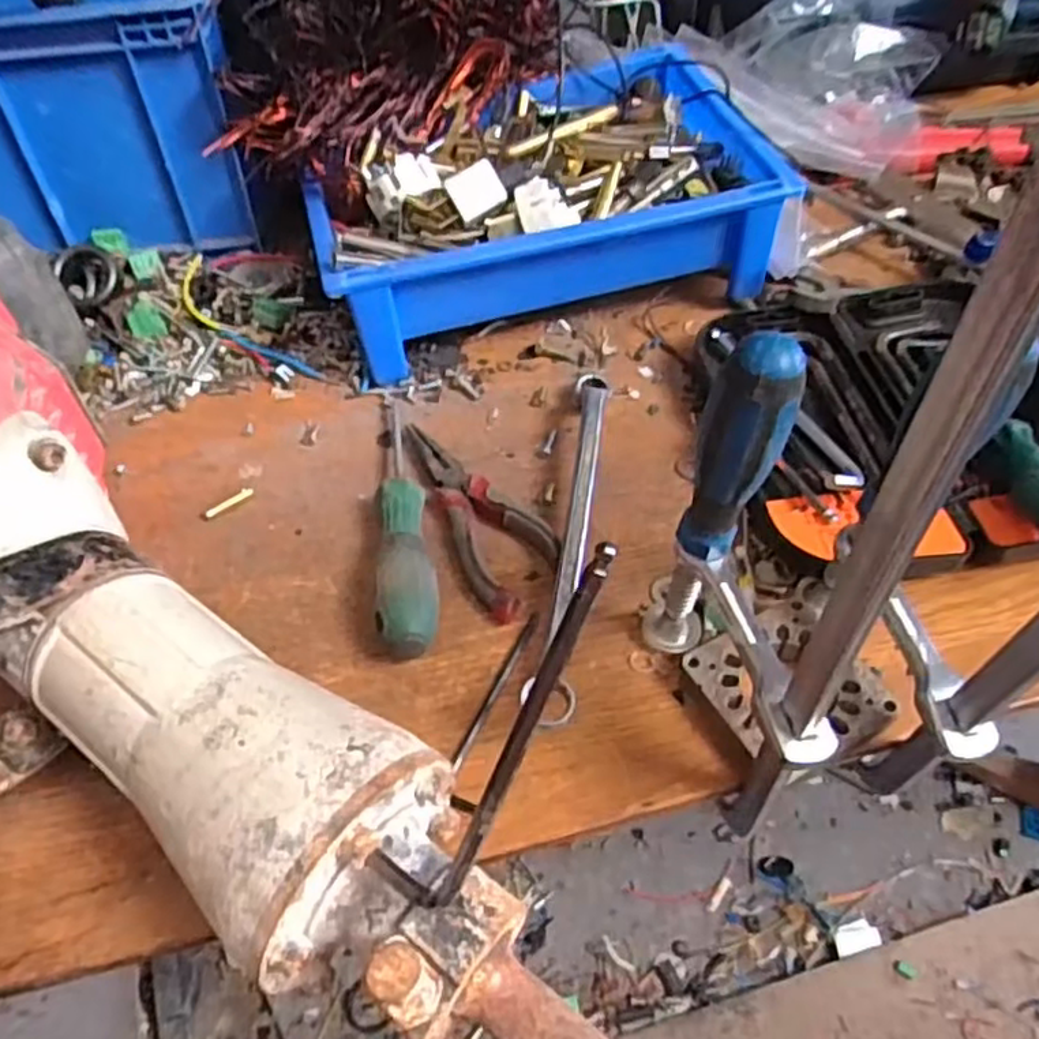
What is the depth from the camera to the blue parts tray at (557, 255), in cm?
61.0
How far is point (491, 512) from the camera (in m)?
0.480
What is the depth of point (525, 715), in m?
0.236
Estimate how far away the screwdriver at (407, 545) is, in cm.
47.7
